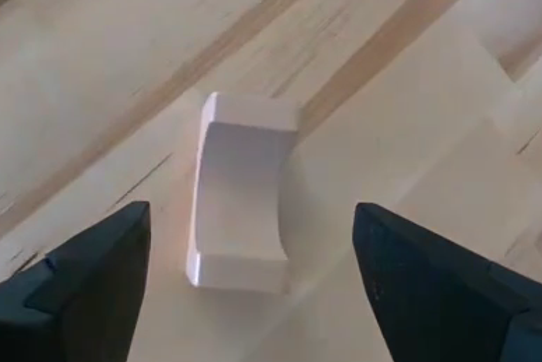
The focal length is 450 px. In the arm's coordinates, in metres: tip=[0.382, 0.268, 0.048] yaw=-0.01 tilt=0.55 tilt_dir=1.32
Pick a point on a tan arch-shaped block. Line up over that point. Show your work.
Tan arch-shaped block: pixel (242, 206)
Where the gripper would land: (228, 228)
Error right in the image ≈ 0.006 m
Error up in the image ≈ 0.008 m
Image right, in the arm's axes = (cos(yaw), sin(yaw)) = (cos(-0.01), sin(-0.01)) = (1.000, -0.010)
Image up, in the arm's axes = (-sin(yaw), cos(yaw)) = (0.010, 1.000)
Move = error right × image right + error up × image up = 0.006 × (1.000, -0.010) + 0.008 × (0.010, 1.000) = (0.006, 0.008) m
Target = tip + move = (0.382, 0.268) + (0.006, 0.008) = (0.388, 0.276) m
Distance to move = √(0.006² + 0.008²) = 0.010 m
Already lined up (within 0.02 m)? 0.010 < 0.02, so yes
